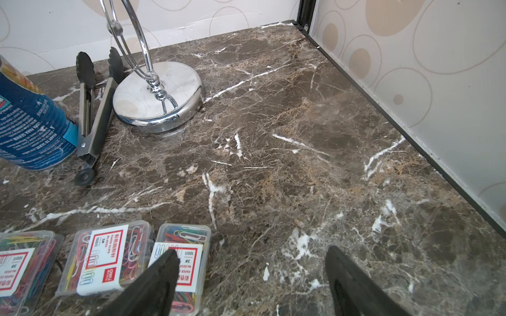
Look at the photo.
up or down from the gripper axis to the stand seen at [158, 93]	up
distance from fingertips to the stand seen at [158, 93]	28 cm
